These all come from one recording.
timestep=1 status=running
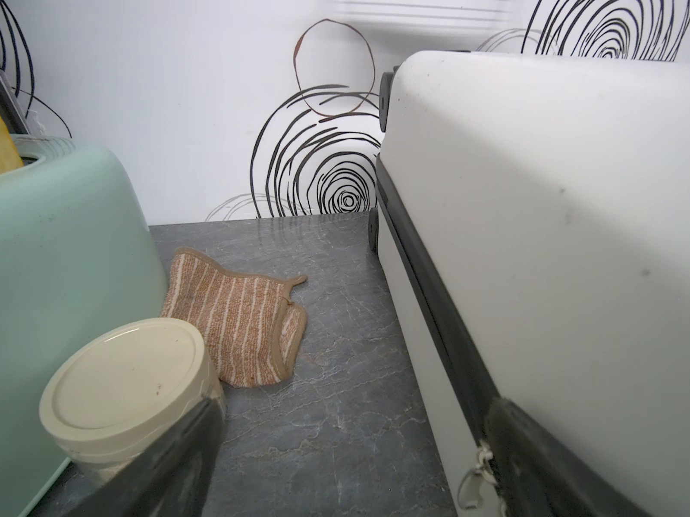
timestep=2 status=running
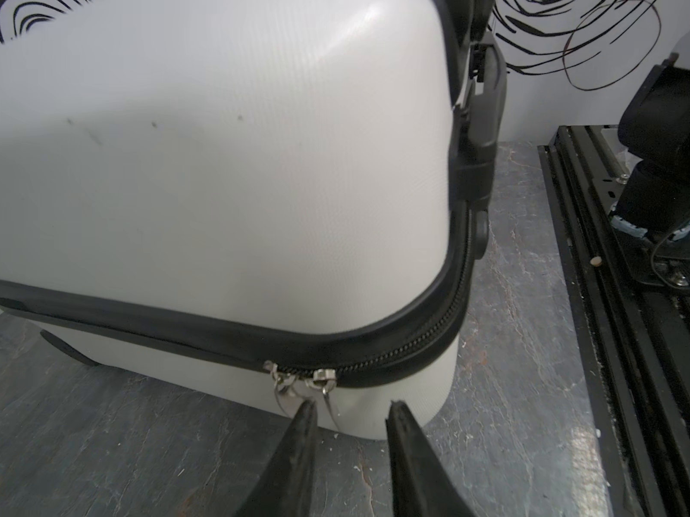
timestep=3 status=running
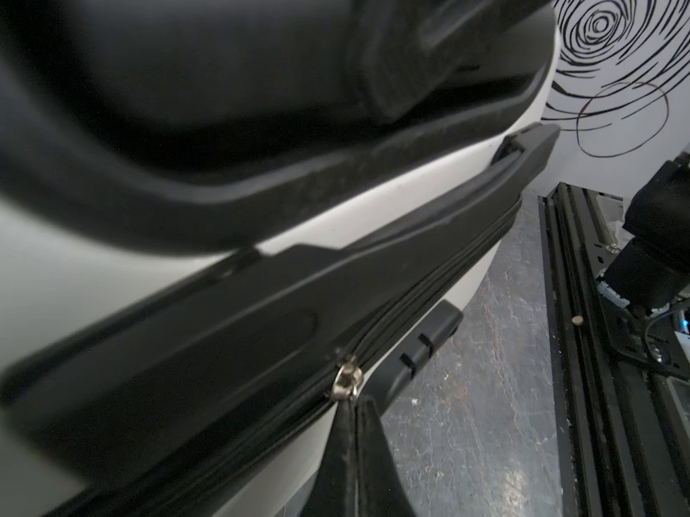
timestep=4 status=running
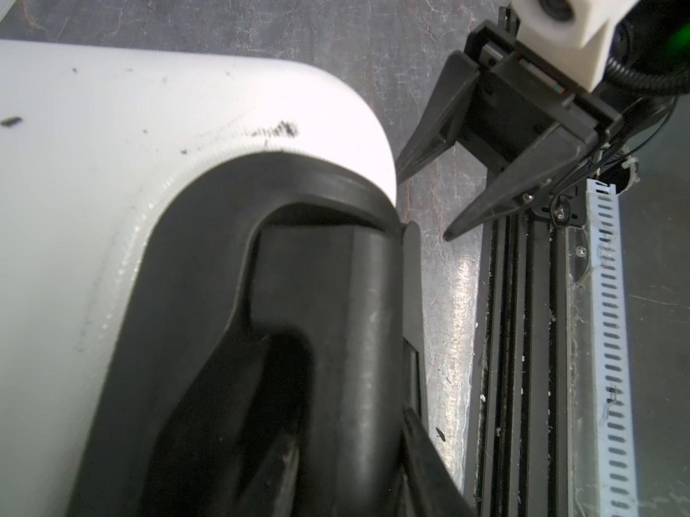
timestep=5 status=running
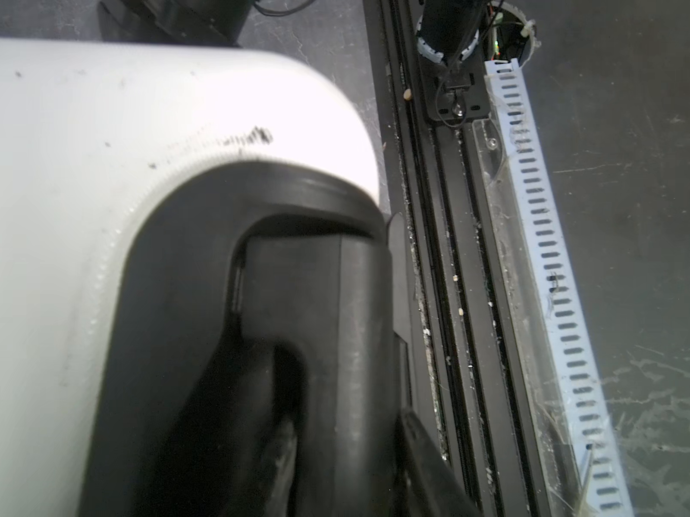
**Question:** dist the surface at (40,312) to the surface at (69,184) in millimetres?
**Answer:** 32

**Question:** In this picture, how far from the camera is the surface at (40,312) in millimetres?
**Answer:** 76

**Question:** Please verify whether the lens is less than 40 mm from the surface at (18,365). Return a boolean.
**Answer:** False

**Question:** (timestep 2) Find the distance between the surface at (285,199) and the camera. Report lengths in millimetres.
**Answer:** 74

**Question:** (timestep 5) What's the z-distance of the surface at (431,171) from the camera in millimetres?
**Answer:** 322

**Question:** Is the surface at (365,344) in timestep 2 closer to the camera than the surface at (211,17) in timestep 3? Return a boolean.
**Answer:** False

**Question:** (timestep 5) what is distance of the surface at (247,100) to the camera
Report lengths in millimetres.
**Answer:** 86

